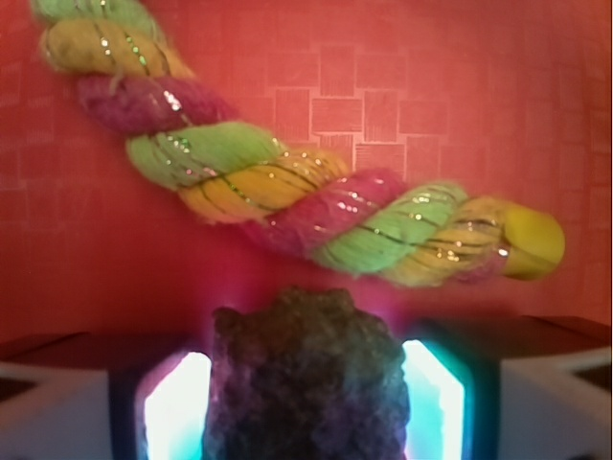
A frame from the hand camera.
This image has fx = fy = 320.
Query: How far back from the lens is the spot at pixel <488, 260>?
Result: Measured from the camera, the spot at pixel <488, 260> is 4.8cm away.
Query: How far back from the lens is the spot at pixel <165, 309>?
Result: Measured from the camera, the spot at pixel <165, 309> is 6.1cm away.
Query: How far back from the lens is the spot at pixel <124, 247>?
Result: Measured from the camera, the spot at pixel <124, 247> is 6.0cm away.
Query: How far back from the lens is the spot at pixel <488, 312>?
Result: Measured from the camera, the spot at pixel <488, 312> is 6.2cm away.
Query: How far back from the lens is the spot at pixel <55, 306>?
Result: Measured from the camera, the spot at pixel <55, 306> is 6.1cm away.
Query: How far back from the lens is the spot at pixel <164, 310>?
Result: Measured from the camera, the spot at pixel <164, 310> is 6.1cm away.
